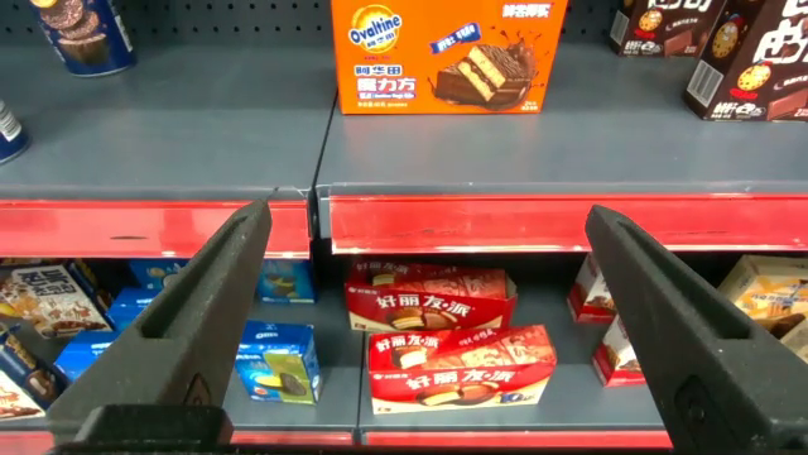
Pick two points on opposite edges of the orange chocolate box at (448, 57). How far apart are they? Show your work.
True size ~ 15.4 cm
Edge pixels: (336, 57), (554, 57)
Size in the image = 554 - 336 = 218 px
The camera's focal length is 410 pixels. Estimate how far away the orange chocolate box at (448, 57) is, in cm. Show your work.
Depth = focal length * true size / size in the image = 410 * 15.4 / 218 = 29.0 cm
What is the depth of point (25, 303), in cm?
55.5
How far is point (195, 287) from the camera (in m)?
0.087
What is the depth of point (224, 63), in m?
0.404
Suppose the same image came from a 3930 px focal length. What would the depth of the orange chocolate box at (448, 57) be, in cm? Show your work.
Depth = focal length * true size / size in the image = 3930 * 15.4 / 218 = 277.6 cm
